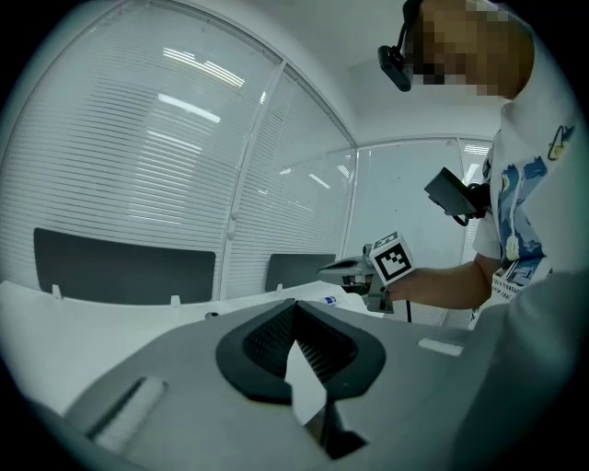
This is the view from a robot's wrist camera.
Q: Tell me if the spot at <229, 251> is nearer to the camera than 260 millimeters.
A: No.
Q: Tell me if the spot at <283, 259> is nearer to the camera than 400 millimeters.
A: No.
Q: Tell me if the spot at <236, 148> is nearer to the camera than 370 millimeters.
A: No.
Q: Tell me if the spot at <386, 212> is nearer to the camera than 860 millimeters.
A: No.
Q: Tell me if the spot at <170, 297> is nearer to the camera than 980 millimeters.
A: Yes.
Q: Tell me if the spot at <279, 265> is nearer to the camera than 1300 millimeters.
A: Yes.
